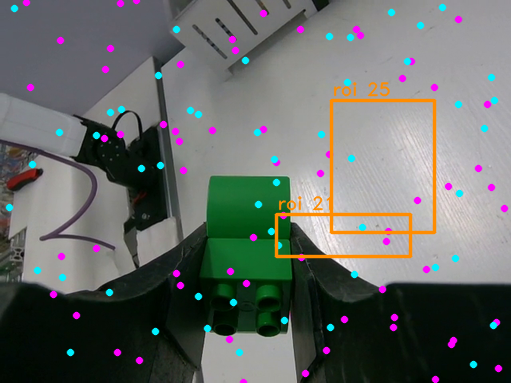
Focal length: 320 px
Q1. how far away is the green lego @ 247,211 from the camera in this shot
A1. The depth is 121 mm.

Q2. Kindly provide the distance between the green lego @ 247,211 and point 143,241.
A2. Looks like 469 mm.

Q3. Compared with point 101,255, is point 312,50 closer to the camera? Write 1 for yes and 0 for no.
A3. 1

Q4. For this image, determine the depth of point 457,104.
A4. Roughly 335 mm.

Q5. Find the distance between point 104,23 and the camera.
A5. Roughly 615 mm.

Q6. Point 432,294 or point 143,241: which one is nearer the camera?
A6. That would be point 432,294.

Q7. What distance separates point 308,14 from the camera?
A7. 482 mm from the camera.

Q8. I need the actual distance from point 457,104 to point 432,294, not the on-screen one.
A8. I get 373 mm.

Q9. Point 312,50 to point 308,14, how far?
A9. roughly 66 mm

